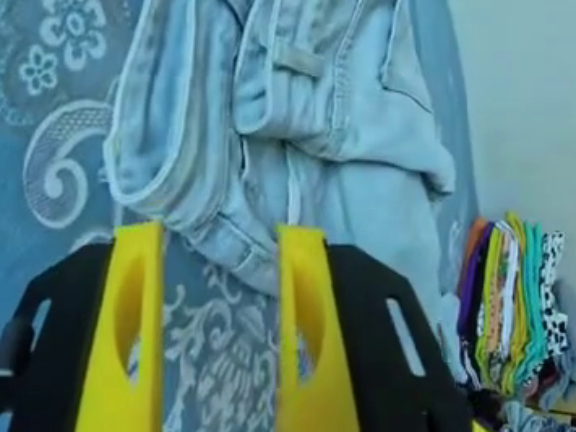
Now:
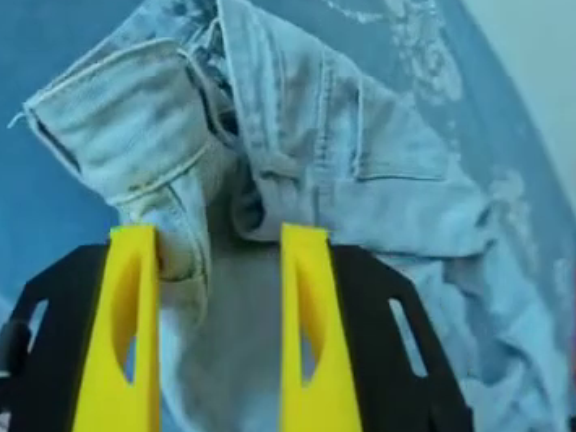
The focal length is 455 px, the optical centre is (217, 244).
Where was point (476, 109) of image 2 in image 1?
[415, 46]
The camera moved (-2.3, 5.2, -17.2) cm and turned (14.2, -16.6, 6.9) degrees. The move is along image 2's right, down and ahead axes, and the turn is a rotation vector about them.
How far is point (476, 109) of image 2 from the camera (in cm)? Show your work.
In image 1: (415, 46)
Lens distortion: too large to triangulate
Depth by eye ≈ 82.3 cm
